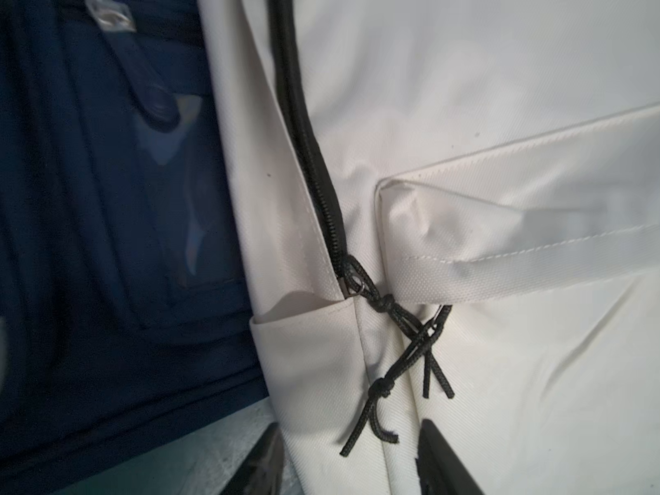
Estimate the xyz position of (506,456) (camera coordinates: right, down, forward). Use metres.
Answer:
(0.109, 0.120, 0.158)

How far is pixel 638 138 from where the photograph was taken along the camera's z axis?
0.387 feet

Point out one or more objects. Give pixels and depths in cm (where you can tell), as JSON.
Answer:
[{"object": "zipper slider", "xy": [352, 287], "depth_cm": 12.6}, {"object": "black knotted zipper cord", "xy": [382, 386]}]

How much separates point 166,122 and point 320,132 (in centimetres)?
6.0

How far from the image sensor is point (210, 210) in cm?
12.2

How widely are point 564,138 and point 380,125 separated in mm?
86

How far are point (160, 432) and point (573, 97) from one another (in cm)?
22.5

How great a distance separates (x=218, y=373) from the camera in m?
0.130

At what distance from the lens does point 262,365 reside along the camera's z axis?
0.130 metres

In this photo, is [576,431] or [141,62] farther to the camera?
[576,431]

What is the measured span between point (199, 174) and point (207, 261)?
3.4cm

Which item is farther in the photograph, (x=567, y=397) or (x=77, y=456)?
(x=567, y=397)

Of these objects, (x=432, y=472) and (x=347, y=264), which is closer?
(x=432, y=472)

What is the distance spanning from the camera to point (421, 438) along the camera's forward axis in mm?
82

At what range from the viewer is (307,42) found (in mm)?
107

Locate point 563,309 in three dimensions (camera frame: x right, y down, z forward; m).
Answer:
(0.130, 0.033, 0.143)

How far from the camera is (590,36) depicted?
0.114 meters

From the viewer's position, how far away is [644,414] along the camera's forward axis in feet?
0.564
